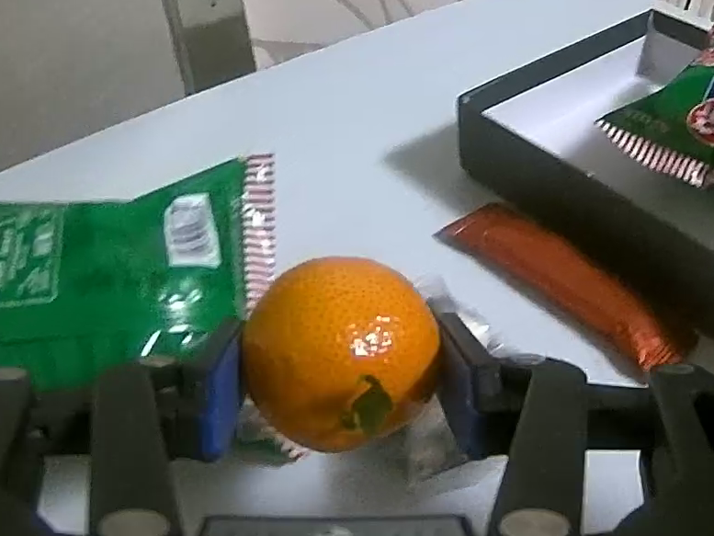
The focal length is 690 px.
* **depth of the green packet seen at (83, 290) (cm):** 20.8
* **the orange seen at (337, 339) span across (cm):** 3.9
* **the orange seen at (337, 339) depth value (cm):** 12.3
